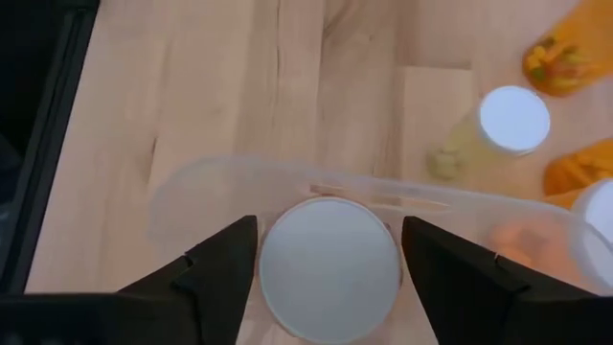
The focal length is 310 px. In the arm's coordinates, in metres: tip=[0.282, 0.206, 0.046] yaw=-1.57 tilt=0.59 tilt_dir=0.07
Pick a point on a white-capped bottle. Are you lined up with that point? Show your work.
White-capped bottle: pixel (329, 265)
Spot straight below the gripper: (334, 226)
Gap right in the image: about -0.003 m
Gap up in the image: about -0.013 m
Image right, in the arm's axes = (cos(yaw), sin(yaw)) = (cos(-1.57), sin(-1.57)) = (0.001, -1.000)
Image up, in the arm's axes = (-sin(yaw), cos(yaw)) = (1.000, 0.001)
Move = gap right * image right + gap up * image up = -0.003 * (0.001, -1.000) + (-0.013) * (1.000, 0.001) = (-0.013, 0.003) m
Goal = tip + move = (0.282, 0.206) + (-0.013, 0.003) = (0.269, 0.209) m
Distance to move = sqrt((-0.013)^2 + 0.003^2) = 0.013 m
Lined up (within 0.02 m)? 0.013 < 0.02, so yes
